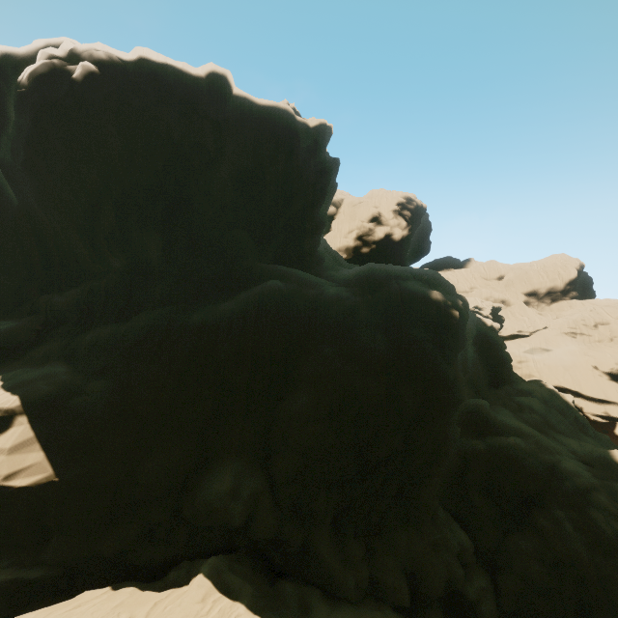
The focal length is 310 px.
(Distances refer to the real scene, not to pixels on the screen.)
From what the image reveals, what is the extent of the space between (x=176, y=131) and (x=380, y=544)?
34512mm

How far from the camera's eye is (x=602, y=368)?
2016 inches

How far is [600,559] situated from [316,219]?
3464 centimetres

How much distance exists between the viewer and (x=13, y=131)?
2144cm

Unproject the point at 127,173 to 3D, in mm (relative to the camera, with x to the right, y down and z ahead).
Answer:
(-14053, -10531, 23984)

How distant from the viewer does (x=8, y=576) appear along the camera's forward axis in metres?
15.9

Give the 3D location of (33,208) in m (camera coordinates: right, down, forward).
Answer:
(-21.40, -7.83, 23.98)

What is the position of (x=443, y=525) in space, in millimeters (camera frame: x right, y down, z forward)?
(9618, 15478, 22062)

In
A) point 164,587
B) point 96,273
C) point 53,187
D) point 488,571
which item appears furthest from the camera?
point 96,273

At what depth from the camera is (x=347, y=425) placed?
788 inches

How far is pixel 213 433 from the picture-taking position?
22156mm

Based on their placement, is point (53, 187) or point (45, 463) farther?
point (53, 187)

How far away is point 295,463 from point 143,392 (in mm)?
11621

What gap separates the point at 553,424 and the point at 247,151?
1627 inches

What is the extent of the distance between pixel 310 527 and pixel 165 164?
28.1 meters

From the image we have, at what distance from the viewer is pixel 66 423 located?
733 inches

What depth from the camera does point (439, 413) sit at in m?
20.4

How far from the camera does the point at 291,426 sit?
21.3 m

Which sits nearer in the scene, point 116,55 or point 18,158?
point 18,158

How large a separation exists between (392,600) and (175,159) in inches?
1337

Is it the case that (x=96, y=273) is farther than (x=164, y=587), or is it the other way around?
(x=96, y=273)

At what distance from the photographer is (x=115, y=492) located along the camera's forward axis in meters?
18.1

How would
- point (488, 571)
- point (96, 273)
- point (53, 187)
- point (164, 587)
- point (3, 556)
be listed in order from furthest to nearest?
point (96, 273) → point (53, 187) → point (488, 571) → point (3, 556) → point (164, 587)
